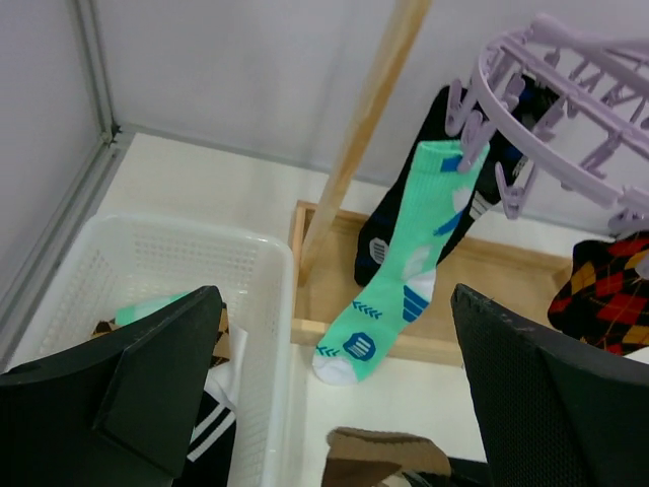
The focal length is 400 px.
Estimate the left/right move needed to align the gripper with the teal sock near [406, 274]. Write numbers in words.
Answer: Right by nine centimetres
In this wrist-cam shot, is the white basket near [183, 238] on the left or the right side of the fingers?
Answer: Left
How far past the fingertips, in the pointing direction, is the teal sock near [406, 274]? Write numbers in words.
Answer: Twenty-one centimetres
